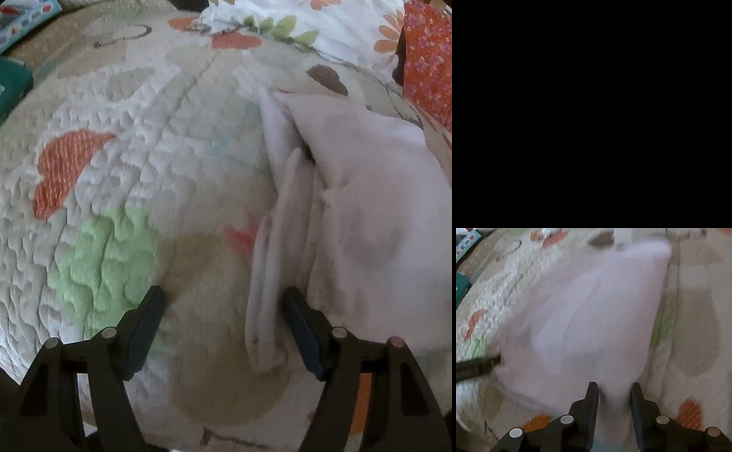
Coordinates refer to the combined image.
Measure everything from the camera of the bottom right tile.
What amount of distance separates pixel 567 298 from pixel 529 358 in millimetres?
102

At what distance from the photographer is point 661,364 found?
17.1cm

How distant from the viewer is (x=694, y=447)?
2.23 inches

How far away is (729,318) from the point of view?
16.6 cm

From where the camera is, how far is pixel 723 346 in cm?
15.5

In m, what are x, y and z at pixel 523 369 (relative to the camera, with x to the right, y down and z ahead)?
(-0.094, 0.038, 0.210)

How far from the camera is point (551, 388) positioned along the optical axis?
7.17 inches

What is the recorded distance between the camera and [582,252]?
1.106ft

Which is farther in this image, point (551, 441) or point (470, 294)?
point (470, 294)

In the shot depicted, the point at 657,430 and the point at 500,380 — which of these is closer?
the point at 657,430

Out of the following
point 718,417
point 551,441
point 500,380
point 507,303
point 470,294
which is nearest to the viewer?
point 551,441

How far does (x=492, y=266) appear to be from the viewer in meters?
0.463

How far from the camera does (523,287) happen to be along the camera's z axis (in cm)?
34.3

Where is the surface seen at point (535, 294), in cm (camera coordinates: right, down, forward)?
(-11.5, -8.8, 30.8)

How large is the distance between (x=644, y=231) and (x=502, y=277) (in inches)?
14.95

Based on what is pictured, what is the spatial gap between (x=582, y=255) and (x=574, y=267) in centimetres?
4.9
